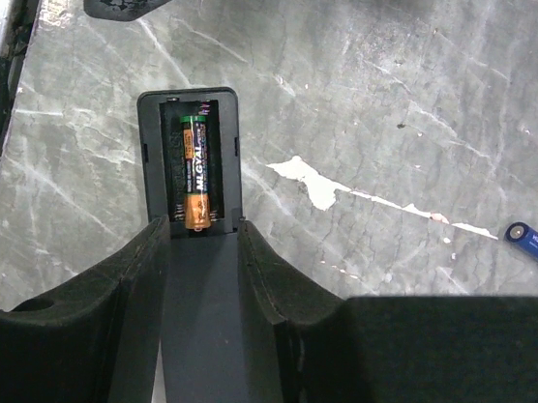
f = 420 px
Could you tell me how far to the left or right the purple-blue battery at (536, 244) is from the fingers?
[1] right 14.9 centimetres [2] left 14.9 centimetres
1
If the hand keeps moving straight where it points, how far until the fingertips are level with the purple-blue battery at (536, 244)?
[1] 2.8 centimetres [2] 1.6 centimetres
2
